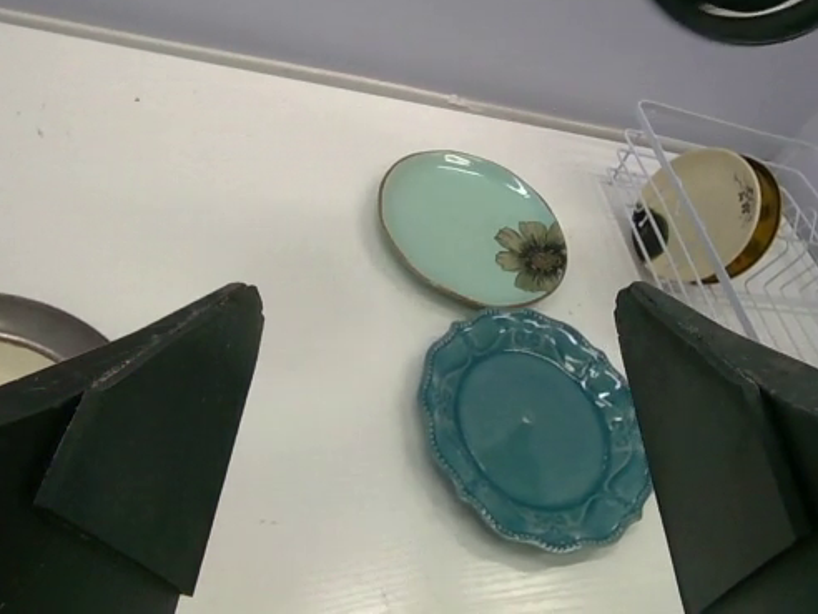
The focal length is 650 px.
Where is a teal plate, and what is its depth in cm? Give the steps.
Location: (531, 415)
Opposite edges: (504, 311), (561, 551)
Size in pixels = √((561 - 504)² + (551 - 311)²) = 247 px
Real size ≈ 19.5 cm
Distance = focal length · real size / size in pixels = 650 · 19.5 / 247 = 51.3 cm
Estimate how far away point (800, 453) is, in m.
0.072
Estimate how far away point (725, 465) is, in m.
0.093
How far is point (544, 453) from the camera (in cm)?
50.6
